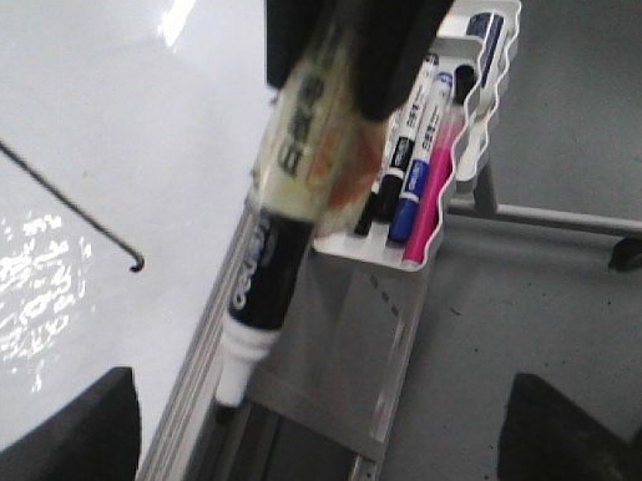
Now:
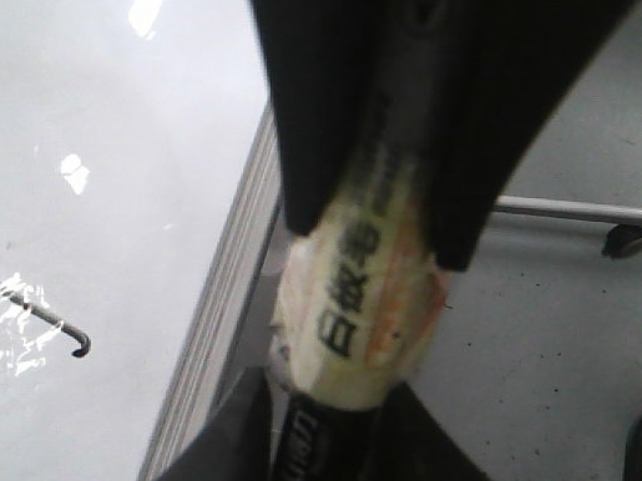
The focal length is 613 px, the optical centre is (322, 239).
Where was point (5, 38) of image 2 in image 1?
[88, 7]
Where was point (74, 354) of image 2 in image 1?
[131, 269]
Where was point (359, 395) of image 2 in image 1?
moved
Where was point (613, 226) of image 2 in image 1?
[620, 239]
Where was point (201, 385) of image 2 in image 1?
hidden
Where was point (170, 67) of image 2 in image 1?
[218, 41]
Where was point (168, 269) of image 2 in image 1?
[210, 208]
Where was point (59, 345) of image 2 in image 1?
[119, 260]
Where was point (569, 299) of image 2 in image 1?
[574, 309]
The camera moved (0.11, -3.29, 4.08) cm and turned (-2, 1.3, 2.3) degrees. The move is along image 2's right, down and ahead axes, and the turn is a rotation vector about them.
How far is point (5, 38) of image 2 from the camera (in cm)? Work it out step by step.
Same point in image 1: (88, 7)
Lens distortion: small
Without the rotation = (88, 7) rotated by (2, -1.3, -2.3) degrees = (59, -10)
Disparity in x = 59 − 5 = 54 px
Pixels from centre = 59 − 322 = -263 px
Depth = (focal length × move right − pixels from centre × move ahead) ÷ disparity = (613 × 0.11 − (-263) × 4.08) ÷ 54 = (67.43 − (-1073.04)) ÷ 54 = 1140.47 ÷ 54 = 21.1 cm
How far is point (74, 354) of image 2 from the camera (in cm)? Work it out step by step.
Same point in image 1: (131, 269)
Lens distortion: small
Without the rotation = (131, 269) rotated by (2, -1.3, -2.3) degrees = (117, 256)
Disparity in y = 256 − 354 = -98 px
Pixels from centre = 256 − 239 = 17 px
Depth = (focal length × move down − pixels from centre × move ahead) ÷ disparity = (613 × (-3.29) − 17 × 4.08) ÷ (-98) = (-2016.77 − 69.36) ÷ (-98) = -2086.13 ÷ (-98) = 21.3 cm
